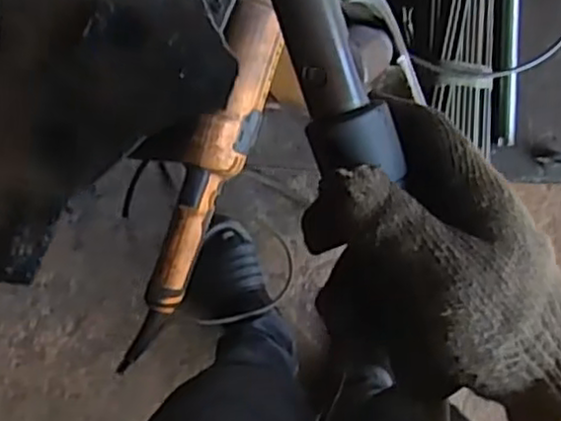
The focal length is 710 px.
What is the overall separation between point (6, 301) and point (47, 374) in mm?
133

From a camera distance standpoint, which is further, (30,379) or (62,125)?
(30,379)

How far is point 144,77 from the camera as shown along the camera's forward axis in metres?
0.370

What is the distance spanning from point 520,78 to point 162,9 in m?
0.411

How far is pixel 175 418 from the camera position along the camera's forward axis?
27.12 inches

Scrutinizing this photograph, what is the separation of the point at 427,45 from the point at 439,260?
1.415ft

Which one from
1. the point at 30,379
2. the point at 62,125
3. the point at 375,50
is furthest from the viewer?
the point at 30,379

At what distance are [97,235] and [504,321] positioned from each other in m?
1.051

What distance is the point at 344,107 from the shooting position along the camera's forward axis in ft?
0.920

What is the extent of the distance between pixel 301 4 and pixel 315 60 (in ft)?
0.072

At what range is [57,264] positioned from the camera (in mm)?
1230

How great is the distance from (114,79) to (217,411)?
1.316ft

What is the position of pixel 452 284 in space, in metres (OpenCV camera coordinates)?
(0.062, 0.027, 0.252)

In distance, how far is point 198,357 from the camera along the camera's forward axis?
1.208 metres

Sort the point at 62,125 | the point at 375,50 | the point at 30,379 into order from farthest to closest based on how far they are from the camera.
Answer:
the point at 30,379 > the point at 62,125 > the point at 375,50

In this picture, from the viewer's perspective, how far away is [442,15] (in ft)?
2.079

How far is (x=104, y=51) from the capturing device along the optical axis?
36.9 centimetres

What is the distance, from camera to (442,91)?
632 mm

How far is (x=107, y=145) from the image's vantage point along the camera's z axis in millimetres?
373

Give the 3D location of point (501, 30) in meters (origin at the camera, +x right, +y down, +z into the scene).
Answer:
(0.208, -0.170, 0.643)

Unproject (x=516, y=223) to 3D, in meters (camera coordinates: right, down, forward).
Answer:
(0.091, 0.005, 0.266)

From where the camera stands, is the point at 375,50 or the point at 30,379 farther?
the point at 30,379
